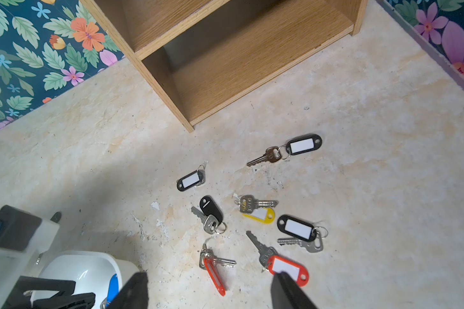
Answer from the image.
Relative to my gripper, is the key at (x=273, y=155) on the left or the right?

right

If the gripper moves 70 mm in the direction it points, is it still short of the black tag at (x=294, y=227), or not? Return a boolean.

true

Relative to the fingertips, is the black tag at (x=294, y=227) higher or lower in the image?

higher

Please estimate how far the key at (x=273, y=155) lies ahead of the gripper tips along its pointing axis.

232 mm

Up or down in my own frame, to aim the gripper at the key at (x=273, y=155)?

down

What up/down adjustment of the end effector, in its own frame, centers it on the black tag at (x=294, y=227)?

down: 105 mm

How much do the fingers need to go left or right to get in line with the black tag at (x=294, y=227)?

right: 116 mm

